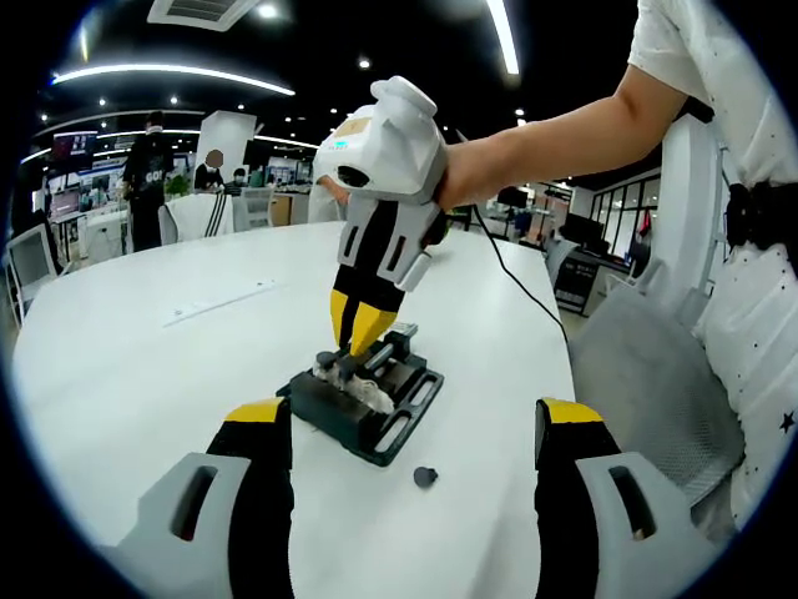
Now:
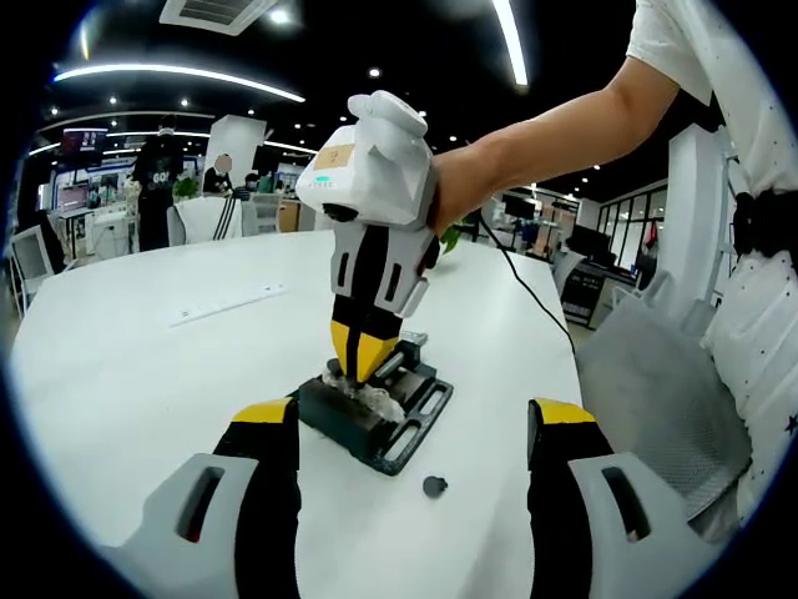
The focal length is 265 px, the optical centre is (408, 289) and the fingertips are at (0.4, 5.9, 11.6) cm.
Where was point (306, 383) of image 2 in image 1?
[296, 377]
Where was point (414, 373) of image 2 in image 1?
[404, 364]
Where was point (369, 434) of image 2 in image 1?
[359, 426]
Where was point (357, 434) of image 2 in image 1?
[347, 426]
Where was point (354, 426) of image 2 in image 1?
[344, 418]
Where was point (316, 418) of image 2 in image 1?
[307, 411]
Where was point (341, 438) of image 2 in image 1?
[331, 430]
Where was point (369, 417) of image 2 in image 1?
[358, 408]
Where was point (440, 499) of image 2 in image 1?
[432, 490]
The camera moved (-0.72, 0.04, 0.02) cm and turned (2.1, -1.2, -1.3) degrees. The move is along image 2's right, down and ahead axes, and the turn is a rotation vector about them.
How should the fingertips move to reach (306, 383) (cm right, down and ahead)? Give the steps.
In image 1: (296, 377)
Lens distortion: small
Corrected for the turn = (296, 377) rotated by (-2.1, 1.2, 1.3) degrees = (299, 385)
Parallax in x = 299 − 306 = -7 px, too small to triangulate
Estimated depth ≈ 21.6 cm
Right of the camera ≈ -9.2 cm
Down from the camera ≈ 8.5 cm
From the fingertips = (right, down, depth) − fingertips = (-9.2, 8.5, 21.6) − (0.4, 5.9, 11.6) = (-9.6, 2.6, 10.0) cm
If I closed now, would that point be between the fingertips? no
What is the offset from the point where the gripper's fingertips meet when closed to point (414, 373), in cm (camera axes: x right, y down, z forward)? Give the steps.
In image 1: (404, 364)
Lens distortion: small
Corrected for the turn = (404, 364) rotated by (-2.1, 1.2, 1.3) degrees = (408, 375)
Parallax in x = 408 − 414 = -6 px, too small to triangulate
Estimated depth ≈ 29.0 cm
Right of the camera ≈ 0.7 cm
Down from the camera ≈ 9.5 cm
From the fingertips = (right, down, depth) − fingertips = (0.7, 9.5, 29.0) − (0.4, 5.9, 11.6) = (0.3, 3.6, 17.4) cm
If I closed now, would that point be between the fingertips? no
